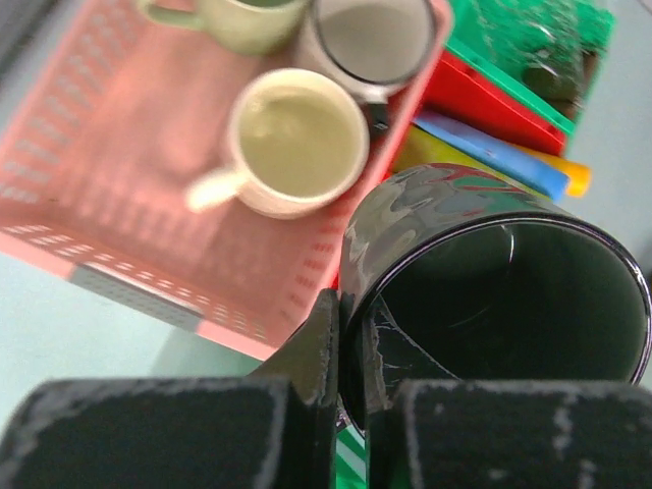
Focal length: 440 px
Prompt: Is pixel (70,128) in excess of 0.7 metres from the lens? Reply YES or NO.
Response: NO

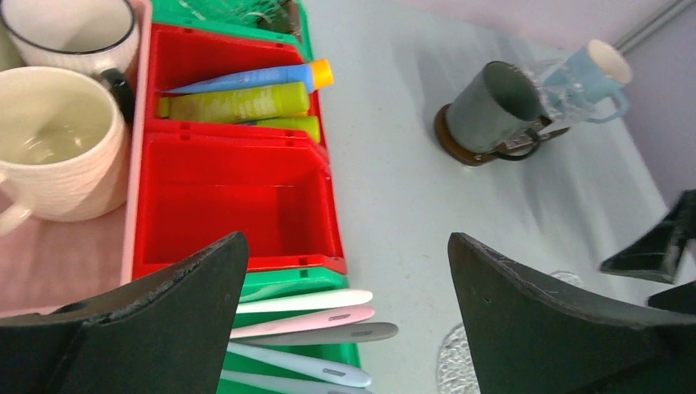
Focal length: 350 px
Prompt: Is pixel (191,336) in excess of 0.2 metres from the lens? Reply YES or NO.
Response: NO

